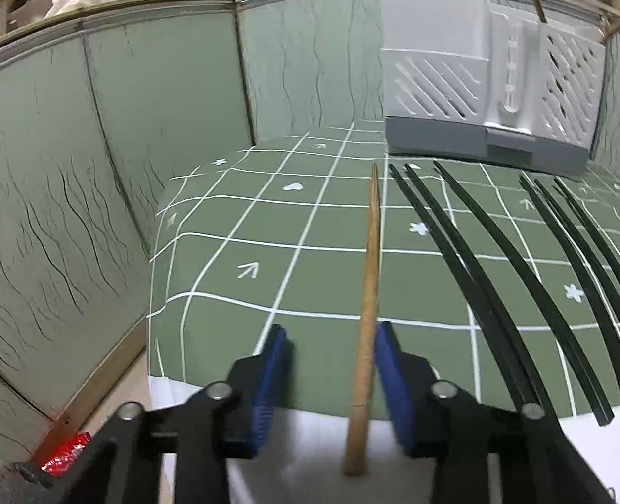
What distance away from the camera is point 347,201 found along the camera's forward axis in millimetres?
221

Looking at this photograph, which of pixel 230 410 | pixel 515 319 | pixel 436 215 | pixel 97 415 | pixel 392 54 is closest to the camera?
pixel 230 410

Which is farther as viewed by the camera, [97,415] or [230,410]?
[97,415]

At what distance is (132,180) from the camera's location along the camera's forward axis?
1.804ft

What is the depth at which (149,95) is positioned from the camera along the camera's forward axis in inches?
20.50

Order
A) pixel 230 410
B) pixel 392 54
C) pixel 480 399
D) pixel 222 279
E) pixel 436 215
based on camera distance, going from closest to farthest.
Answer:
pixel 230 410
pixel 480 399
pixel 222 279
pixel 436 215
pixel 392 54

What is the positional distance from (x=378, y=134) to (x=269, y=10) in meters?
0.56

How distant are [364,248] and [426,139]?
0.16 m

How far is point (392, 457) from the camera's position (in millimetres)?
85

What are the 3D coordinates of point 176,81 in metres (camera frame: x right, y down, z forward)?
(-0.311, -0.391, 0.571)

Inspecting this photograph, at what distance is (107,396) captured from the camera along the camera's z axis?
0.56 metres

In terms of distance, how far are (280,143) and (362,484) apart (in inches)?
12.81

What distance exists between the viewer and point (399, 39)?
237 millimetres

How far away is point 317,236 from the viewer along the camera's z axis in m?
0.19

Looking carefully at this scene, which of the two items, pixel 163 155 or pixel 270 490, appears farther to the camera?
pixel 163 155

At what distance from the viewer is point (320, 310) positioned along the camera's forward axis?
0.14 meters

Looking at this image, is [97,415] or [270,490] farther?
[97,415]

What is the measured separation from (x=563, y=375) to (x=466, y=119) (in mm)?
246

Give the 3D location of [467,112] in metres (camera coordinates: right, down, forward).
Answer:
(0.150, -0.137, 0.244)

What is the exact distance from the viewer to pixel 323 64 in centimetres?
63.5

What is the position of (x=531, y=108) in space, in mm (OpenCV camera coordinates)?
(216, -146, 217)

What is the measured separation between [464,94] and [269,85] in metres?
0.63

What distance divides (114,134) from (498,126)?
2.069ft
